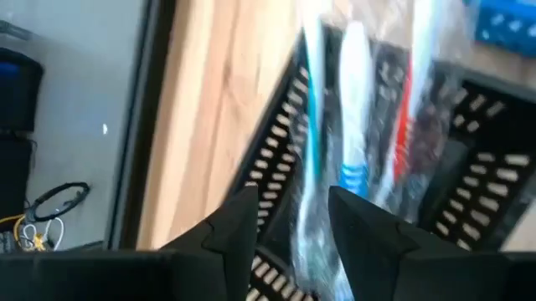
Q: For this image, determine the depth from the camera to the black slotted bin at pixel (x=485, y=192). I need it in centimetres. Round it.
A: 12
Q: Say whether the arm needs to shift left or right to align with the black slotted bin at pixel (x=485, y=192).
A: right
